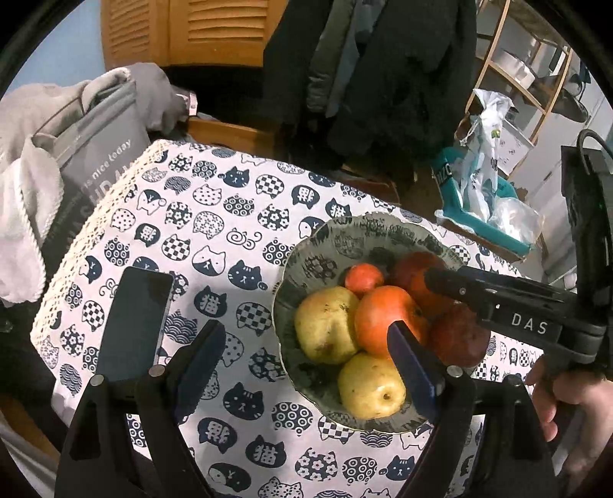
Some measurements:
Of the green patterned bowl @ column 325, row 233 and the dark phone @ column 134, row 325, nearest the camera position is the dark phone.
Of the surface at column 189, row 308 and the surface at column 167, row 138, nearest the camera position is the surface at column 189, row 308.
Of the surface at column 225, row 80 and the surface at column 117, row 190, nearest the camera position is the surface at column 117, row 190.
Of the surface at column 454, row 162 and the surface at column 143, row 245, nearest the camera position is the surface at column 143, row 245.
From the surface at column 143, row 245 to the green patterned bowl @ column 325, row 233 it is 23.9 cm.
